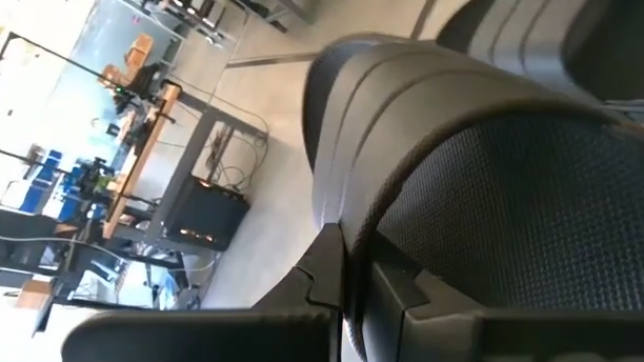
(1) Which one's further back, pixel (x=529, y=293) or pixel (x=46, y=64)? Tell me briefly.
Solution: pixel (x=46, y=64)
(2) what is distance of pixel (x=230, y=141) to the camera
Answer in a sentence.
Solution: Its depth is about 322 cm.
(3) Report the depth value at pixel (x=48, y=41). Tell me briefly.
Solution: About 387 cm.
